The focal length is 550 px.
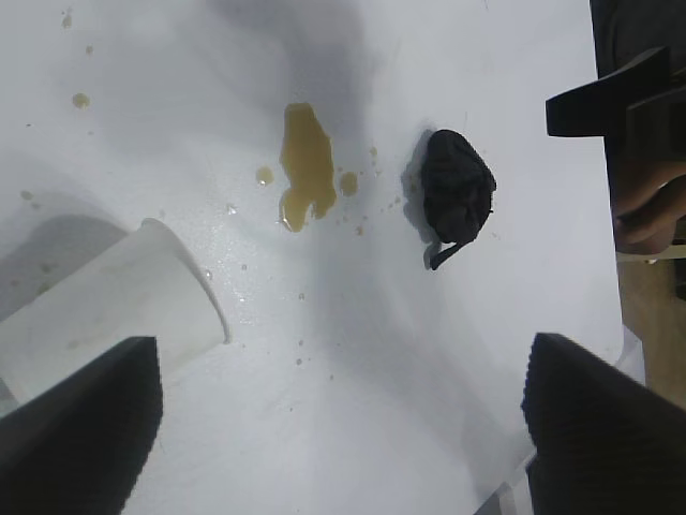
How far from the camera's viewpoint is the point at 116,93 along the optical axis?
0.934 feet

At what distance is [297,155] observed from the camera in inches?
14.37

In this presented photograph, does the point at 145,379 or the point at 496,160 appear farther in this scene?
the point at 496,160

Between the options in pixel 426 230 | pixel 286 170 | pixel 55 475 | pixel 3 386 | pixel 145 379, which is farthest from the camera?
pixel 426 230

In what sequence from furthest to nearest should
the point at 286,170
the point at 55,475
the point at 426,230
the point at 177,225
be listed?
the point at 426,230, the point at 286,170, the point at 177,225, the point at 55,475

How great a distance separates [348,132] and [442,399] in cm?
24.4

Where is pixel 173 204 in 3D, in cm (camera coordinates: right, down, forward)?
(-9.7, -2.0, 30.6)

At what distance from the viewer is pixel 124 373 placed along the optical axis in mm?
102

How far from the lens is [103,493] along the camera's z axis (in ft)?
0.31

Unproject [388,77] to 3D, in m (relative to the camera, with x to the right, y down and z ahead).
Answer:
(0.031, -0.125, 0.423)

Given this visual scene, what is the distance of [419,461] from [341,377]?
123mm

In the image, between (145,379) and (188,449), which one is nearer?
(145,379)

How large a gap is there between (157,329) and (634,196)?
909 millimetres

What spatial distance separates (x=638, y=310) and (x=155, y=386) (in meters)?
2.98

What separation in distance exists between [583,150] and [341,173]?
1.266 ft

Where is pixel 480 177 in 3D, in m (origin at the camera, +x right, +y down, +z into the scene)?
(0.102, -0.049, 0.426)

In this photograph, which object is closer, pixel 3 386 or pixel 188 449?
pixel 3 386

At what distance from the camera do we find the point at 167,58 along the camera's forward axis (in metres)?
0.30

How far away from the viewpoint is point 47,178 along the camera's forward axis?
26.4 cm

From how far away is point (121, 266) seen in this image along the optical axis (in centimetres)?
24.1

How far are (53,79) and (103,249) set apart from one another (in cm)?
8.4

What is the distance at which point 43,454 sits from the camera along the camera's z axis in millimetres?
77

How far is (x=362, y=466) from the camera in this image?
41.2 centimetres
